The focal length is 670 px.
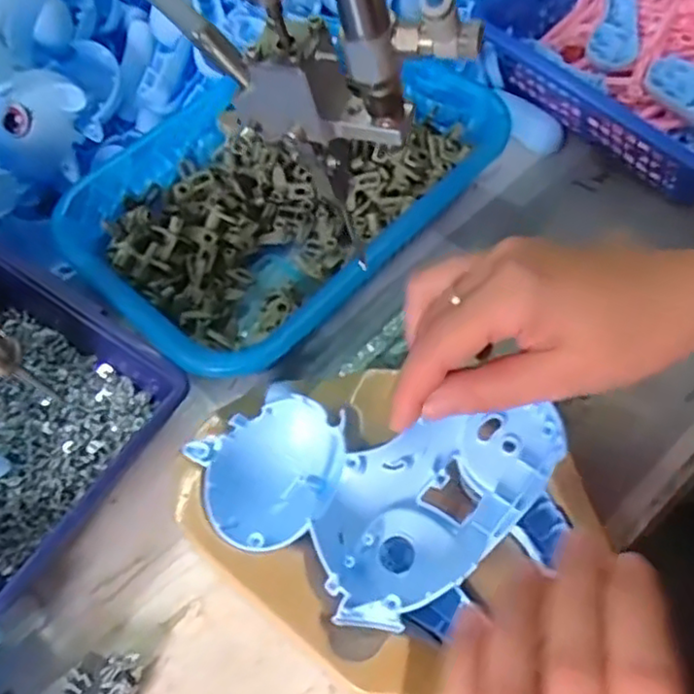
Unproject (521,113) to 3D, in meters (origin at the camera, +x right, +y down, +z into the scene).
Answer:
(0.125, -0.168, 0.478)

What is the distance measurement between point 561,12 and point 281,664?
0.48 metres

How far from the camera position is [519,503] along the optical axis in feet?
0.95

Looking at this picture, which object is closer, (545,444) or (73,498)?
(545,444)

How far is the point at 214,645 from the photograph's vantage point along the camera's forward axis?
1.072 ft

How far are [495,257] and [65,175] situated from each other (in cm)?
31.1

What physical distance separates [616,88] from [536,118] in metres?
0.06

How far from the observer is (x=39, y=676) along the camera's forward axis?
33.0cm

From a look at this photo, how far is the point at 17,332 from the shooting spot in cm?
39.5

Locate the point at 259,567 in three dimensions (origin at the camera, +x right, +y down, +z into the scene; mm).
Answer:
(-39, 97, 293)

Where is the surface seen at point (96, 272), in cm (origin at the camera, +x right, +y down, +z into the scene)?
(-14.1, -4.2, 37.6)

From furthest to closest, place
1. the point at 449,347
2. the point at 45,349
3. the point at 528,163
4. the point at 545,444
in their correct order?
1. the point at 528,163
2. the point at 45,349
3. the point at 545,444
4. the point at 449,347

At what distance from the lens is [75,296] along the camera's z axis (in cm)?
36.5

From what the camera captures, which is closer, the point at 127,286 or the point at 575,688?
the point at 575,688

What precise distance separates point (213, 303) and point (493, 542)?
0.695 feet

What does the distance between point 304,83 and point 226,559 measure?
203 millimetres

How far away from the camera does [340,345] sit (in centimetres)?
40.7

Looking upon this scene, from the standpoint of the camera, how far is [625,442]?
37.0 cm

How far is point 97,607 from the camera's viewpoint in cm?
34.4

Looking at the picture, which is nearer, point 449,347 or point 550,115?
point 449,347

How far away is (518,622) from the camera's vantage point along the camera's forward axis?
20.5 cm

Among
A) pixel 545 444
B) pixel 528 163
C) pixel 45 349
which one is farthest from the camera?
pixel 528 163

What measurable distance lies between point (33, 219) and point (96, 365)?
139mm
